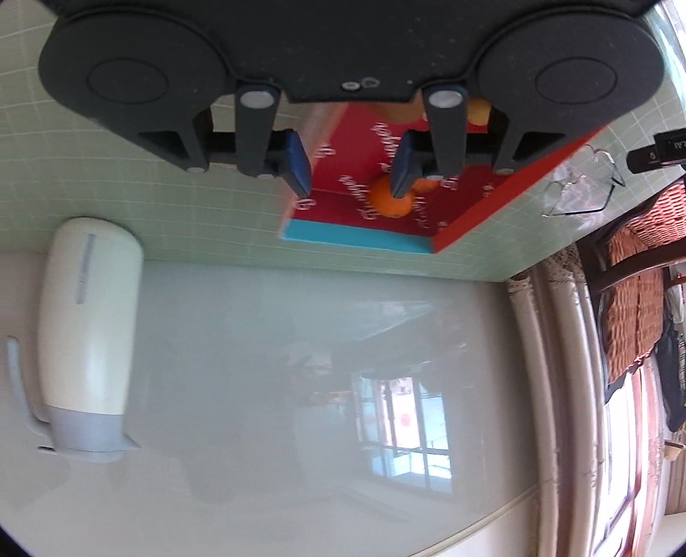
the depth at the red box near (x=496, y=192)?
0.252 m
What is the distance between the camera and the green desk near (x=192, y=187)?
0.267 m
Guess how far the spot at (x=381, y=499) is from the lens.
0.413 m
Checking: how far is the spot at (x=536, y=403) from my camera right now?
0.561 m
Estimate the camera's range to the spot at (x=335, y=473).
0.404 m
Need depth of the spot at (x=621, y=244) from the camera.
0.757 m
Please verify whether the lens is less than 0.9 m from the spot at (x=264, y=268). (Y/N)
Y
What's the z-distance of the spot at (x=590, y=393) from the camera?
0.509 m
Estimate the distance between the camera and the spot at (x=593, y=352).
0.552 m
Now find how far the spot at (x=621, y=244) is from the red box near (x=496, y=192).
0.910 m
